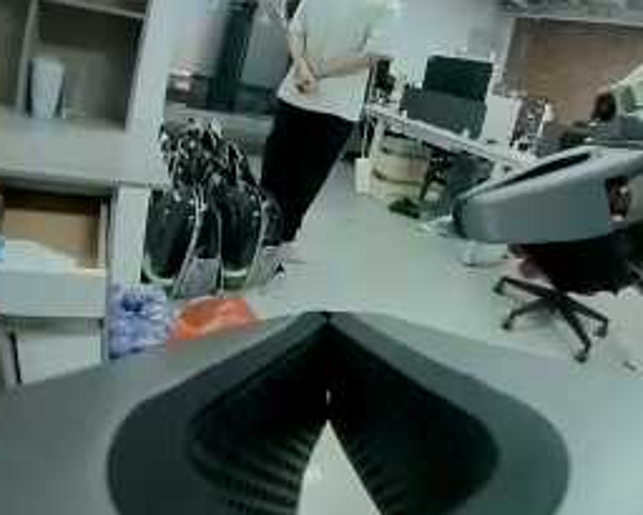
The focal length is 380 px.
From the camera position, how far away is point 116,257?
1107 millimetres

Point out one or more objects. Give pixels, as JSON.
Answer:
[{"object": "drawer", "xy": [43, 237]}]

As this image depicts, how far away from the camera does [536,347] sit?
1.74 meters

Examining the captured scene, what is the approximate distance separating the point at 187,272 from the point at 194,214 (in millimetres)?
220

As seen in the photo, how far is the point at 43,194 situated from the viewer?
0.64 m

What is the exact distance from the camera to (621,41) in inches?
138.73

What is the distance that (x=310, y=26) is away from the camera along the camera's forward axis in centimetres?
147.6

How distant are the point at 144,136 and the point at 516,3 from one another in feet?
19.34

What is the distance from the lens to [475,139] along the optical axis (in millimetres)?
2301

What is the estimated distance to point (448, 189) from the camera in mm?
2927

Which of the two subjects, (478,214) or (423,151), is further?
(423,151)

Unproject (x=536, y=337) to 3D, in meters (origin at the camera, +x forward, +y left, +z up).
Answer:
(1.816, -1.050, -0.449)

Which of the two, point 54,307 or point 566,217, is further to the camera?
point 54,307

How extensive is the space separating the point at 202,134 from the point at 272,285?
4.063ft

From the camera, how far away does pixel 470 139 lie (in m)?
2.33

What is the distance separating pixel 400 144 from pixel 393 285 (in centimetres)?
157.2

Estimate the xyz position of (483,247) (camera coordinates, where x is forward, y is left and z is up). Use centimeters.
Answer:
(246.2, -107.4, 2.8)

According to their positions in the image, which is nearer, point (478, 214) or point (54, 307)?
point (478, 214)
